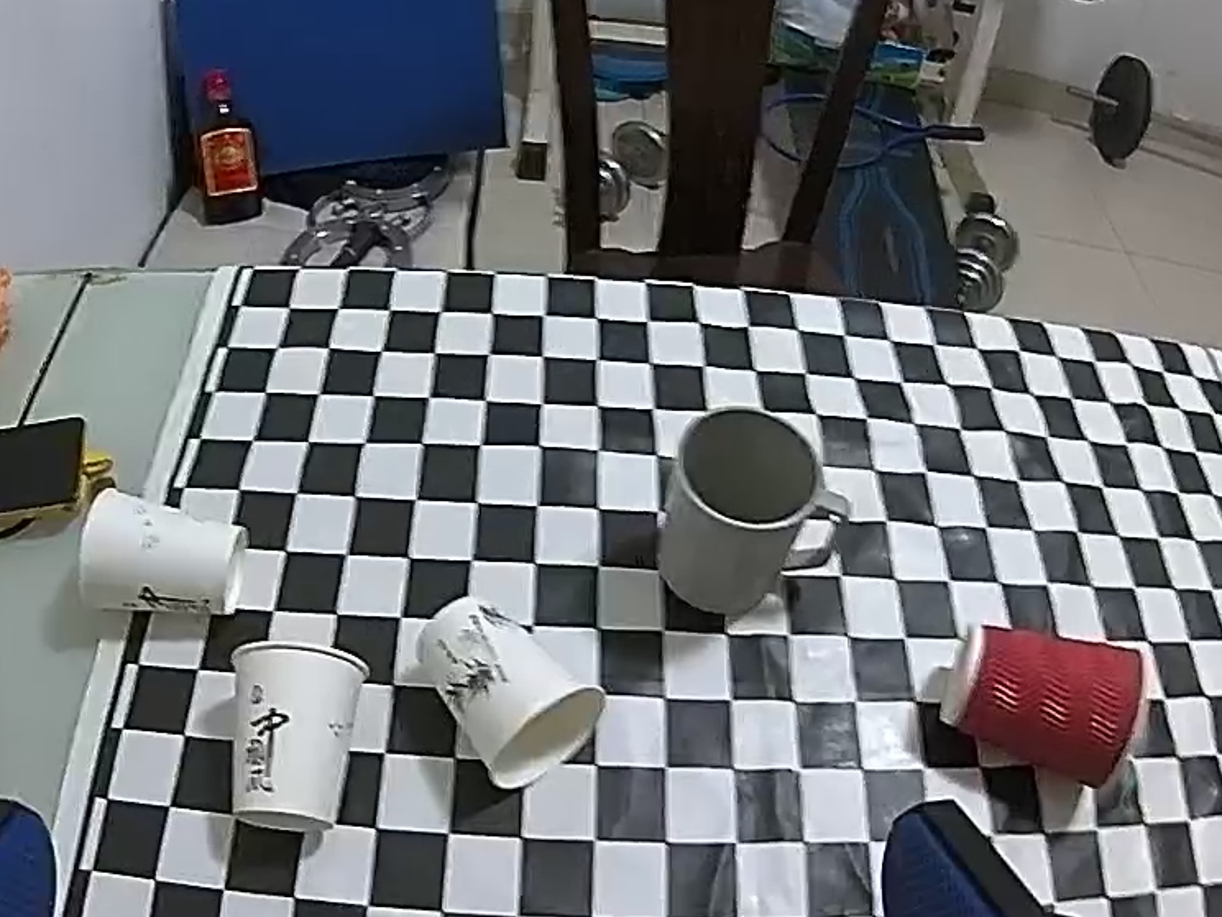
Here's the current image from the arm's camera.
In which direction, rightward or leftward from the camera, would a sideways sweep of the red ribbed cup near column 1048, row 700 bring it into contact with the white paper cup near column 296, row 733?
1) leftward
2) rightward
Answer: 1) leftward
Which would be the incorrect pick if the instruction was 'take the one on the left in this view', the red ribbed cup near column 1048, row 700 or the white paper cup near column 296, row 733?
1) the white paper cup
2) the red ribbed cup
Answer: 2) the red ribbed cup
